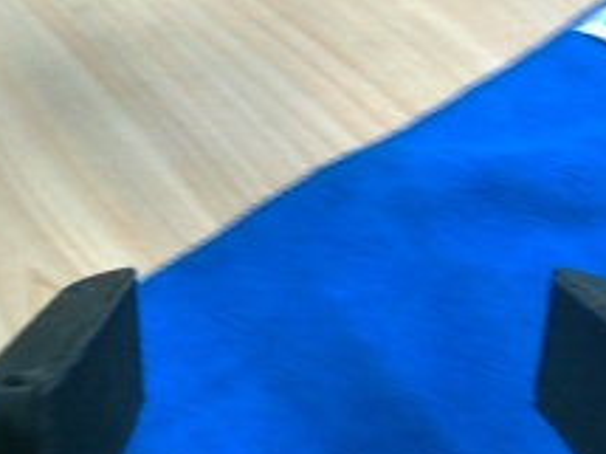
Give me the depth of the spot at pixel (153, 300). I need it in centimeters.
17.5 cm from the camera.
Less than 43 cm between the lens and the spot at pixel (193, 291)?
yep
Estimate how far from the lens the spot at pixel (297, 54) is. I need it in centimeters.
Maybe 23.6 cm.
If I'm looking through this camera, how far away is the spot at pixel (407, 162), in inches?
Maybe 7.8 in.
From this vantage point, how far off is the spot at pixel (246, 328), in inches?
Somewhere near 6.6 in.
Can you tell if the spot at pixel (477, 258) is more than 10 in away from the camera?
nope
